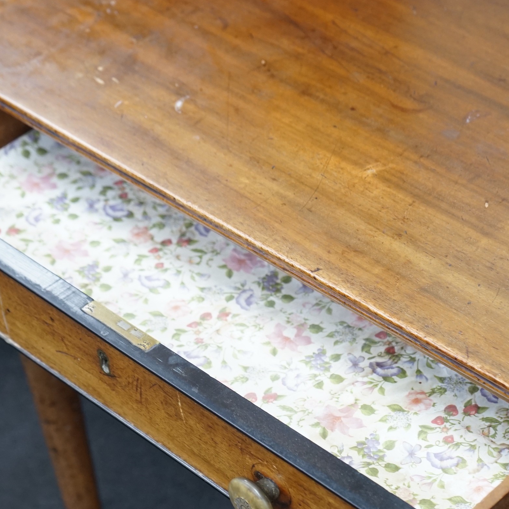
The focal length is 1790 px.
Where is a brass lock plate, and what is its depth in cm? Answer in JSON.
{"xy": [120, 325], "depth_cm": 137.7}
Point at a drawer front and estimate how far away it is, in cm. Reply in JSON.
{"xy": [202, 401], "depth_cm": 131.7}
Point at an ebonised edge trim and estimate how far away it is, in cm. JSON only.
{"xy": [171, 366], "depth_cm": 134.2}
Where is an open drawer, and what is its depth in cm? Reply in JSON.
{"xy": [230, 361], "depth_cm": 142.2}
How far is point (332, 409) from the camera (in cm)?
138.1
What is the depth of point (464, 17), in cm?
153.8
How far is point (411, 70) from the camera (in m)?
1.49
